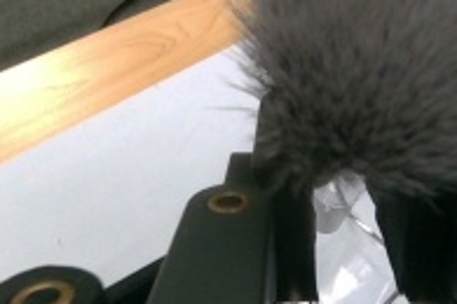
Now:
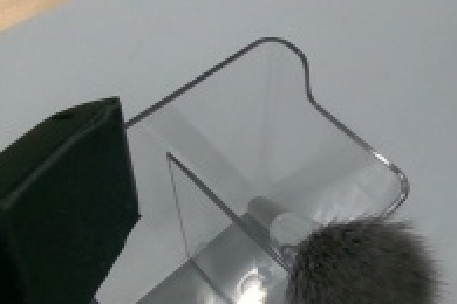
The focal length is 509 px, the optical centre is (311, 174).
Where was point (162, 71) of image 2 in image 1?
[206, 161]
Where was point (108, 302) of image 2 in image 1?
out of view
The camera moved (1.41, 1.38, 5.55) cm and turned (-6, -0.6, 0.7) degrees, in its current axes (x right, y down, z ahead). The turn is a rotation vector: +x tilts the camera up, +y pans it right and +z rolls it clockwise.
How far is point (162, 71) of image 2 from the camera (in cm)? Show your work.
Same point in image 1: (206, 161)
Lens distortion: small
Corrected for the turn = (206, 161) rotated by (6, 0.6, -0.7) degrees = (210, 109)
Shift in x = 210 - 162 = 48 px
Pixels from centre = 210 - 311 = -101 px
Depth = (focal length * move right - pixels from centre * move ahead) / shift = (509 * 1.41 - (-101) * 5.55) / 48 = (717.69 - (-560.55)) / 48 = 1278.24 / 48 = 26.6 cm
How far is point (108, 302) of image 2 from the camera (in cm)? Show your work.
Same point in image 1: out of view, so can't triangulate
Estimated depth: about 20.0 cm
